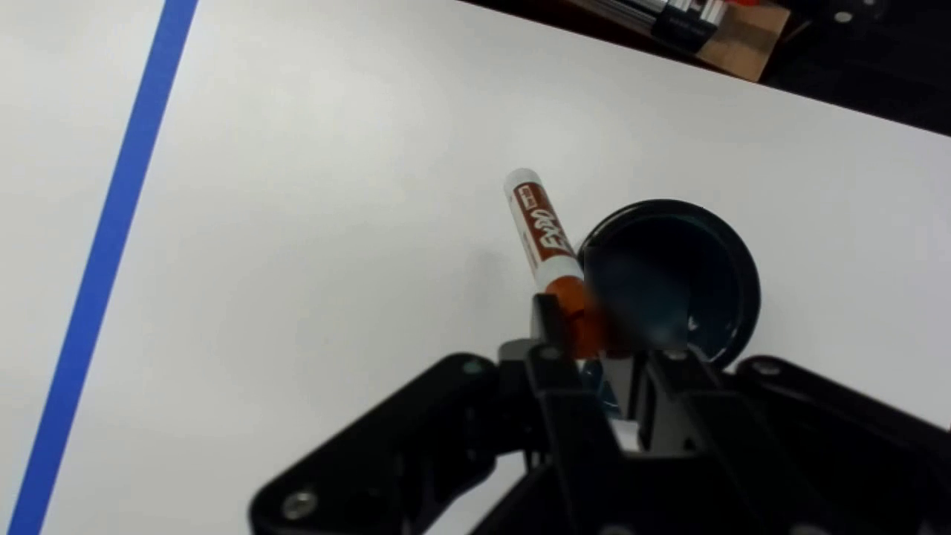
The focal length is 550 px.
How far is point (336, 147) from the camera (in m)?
0.40
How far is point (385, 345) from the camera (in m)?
0.40
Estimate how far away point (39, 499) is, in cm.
40.2
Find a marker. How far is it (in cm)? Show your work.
Location: (539, 224)
Edge pixels: (532, 274), (576, 255)
Apparent size = √((576 - 532)² + (274 - 255)²) = 48 px
Actual size ≈ 1.7 cm
Distance = focal length · actual size / apparent size = 550 · 1.7 / 48 = 19.5 cm
